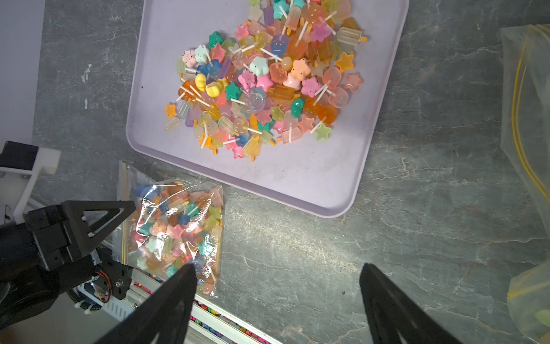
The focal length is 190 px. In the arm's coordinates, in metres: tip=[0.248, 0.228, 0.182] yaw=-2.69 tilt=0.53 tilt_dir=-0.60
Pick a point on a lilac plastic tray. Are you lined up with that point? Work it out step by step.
Lilac plastic tray: pixel (306, 173)
Where the gripper would land: (312, 207)
Offset right in the image ≈ -0.008 m
Offset up in the image ≈ 0.042 m
Image right, in the arm's axes = (cos(yaw), sin(yaw)) = (cos(-2.69), sin(-2.69)) = (-0.900, -0.436)
Image up, in the arm's axes = (-sin(yaw), cos(yaw)) = (0.436, -0.900)
Move = offset right × image right + offset up × image up = -0.008 × (-0.900, -0.436) + 0.042 × (0.436, -0.900) = (0.026, -0.034) m
Target = tip + move = (0.248, 0.228) + (0.026, -0.034) = (0.274, 0.194) m
Distance to move = √(0.026² + (-0.034)²) = 0.043 m
Lined up (within 0.02 m)? 0.043 ≥ 0.02, so no
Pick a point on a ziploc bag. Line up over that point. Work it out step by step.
Ziploc bag: pixel (169, 235)
Where the gripper would land: (312, 207)
Offset right in the image ≈ -0.231 m
Offset up in the image ≈ -0.058 m
Image right, in the arm's axes = (cos(yaw), sin(yaw)) = (cos(-2.69), sin(-2.69)) = (-0.900, -0.436)
Image up, in the arm's axes = (-sin(yaw), cos(yaw)) = (0.436, -0.900)
Move = offset right × image right + offset up × image up = -0.231 × (-0.900, -0.436) + (-0.058) × (0.436, -0.900) = (0.183, 0.153) m
Target = tip + move = (0.248, 0.228) + (0.183, 0.153) = (0.431, 0.381) m
Distance to move = √(0.183² + 0.153²) = 0.239 m
Lined up already (within 0.02 m)? 0.239 ≥ 0.02, so no
